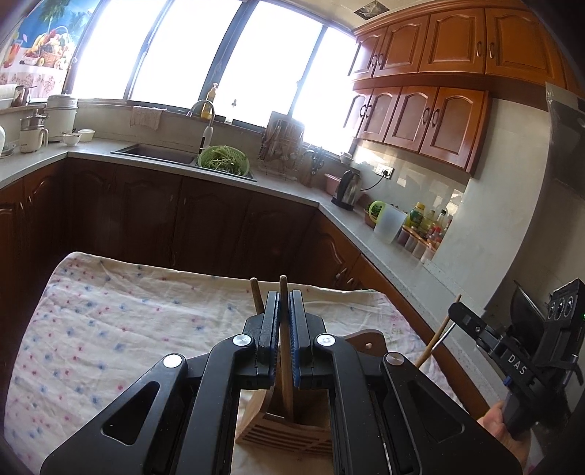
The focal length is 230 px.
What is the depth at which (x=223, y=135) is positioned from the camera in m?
1.404

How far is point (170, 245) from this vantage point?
1.108 m

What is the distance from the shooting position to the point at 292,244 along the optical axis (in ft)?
4.266

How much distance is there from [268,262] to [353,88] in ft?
4.956

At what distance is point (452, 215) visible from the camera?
0.936 metres

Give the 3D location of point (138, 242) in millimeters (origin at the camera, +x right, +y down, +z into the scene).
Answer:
(-773, 13, 1045)

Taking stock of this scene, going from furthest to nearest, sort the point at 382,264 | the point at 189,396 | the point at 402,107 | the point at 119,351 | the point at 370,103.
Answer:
the point at 370,103 > the point at 402,107 > the point at 382,264 > the point at 119,351 > the point at 189,396

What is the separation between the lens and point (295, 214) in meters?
1.210

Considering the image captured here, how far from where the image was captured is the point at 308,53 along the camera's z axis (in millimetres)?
1386

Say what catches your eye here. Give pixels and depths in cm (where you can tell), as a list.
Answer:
- slim wooden chopstick (284, 351): 11.8 cm
- wrinkled floral cloth (110, 329): 24.4 cm
- counter (285, 186)
- slatted wooden holder (289, 428): 13.7 cm

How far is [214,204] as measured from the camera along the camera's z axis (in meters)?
1.072

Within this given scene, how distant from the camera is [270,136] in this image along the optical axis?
1.334 m

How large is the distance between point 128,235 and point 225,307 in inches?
38.07

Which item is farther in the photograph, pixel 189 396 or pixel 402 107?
pixel 402 107

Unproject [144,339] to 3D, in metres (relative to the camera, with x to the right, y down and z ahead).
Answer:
(-0.198, 0.145, 0.261)

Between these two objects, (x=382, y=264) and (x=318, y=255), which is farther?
(x=318, y=255)

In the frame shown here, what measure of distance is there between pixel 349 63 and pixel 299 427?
208.0 cm

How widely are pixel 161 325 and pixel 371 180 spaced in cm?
171.4
